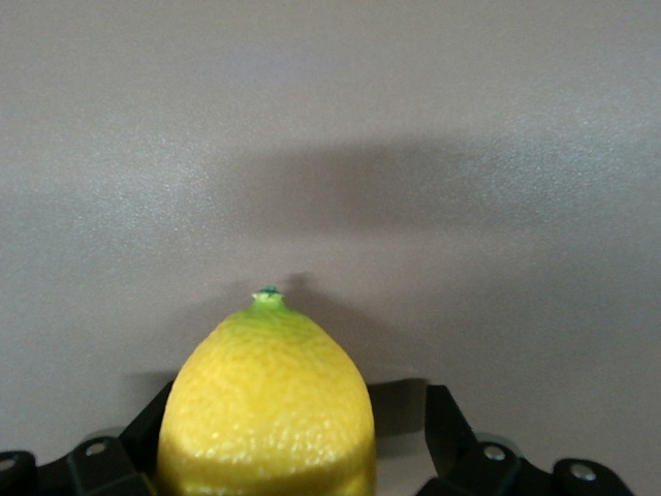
<question>Measure the sideways offset of the lemon at (266, 414) from the jaws.</question>
<answer>0.5 cm to the left</answer>
